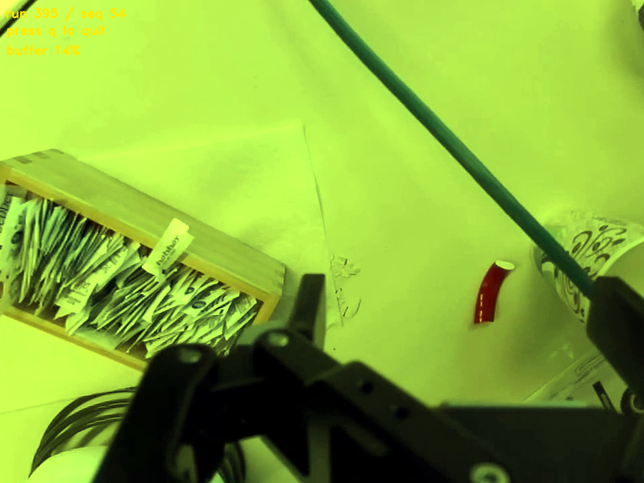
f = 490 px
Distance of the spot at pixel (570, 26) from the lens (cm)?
I'd estimate 33 centimeters.

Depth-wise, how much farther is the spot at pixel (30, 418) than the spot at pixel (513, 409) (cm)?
by 32 centimeters

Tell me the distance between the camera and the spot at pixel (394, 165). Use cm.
35 centimeters from the camera.

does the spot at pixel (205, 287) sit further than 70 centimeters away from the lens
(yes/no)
no

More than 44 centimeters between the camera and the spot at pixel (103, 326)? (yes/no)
no

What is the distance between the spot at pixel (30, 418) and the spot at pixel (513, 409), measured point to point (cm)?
43 centimeters or so.

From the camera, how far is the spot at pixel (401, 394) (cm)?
About 9 centimeters.

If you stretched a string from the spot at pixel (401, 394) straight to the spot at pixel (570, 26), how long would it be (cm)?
I get 34 centimeters.

